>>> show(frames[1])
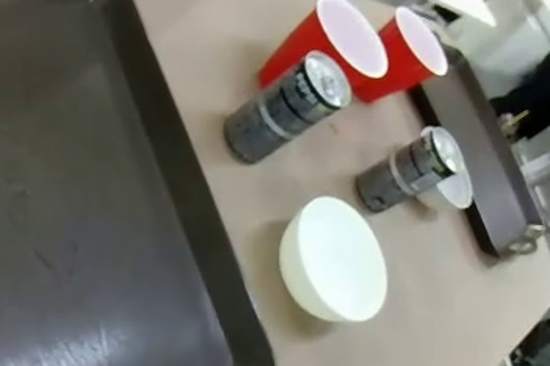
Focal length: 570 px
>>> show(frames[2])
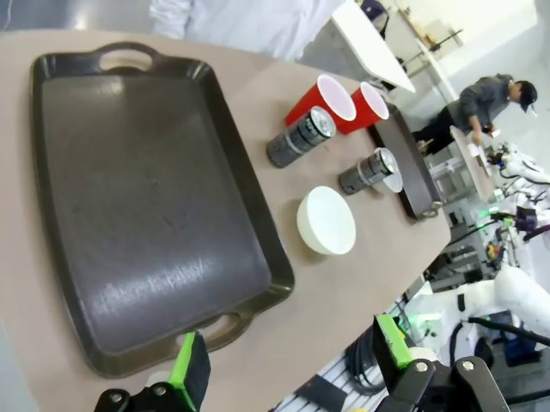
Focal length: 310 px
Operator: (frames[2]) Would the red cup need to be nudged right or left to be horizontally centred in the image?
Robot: left
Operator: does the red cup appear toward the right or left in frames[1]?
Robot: right
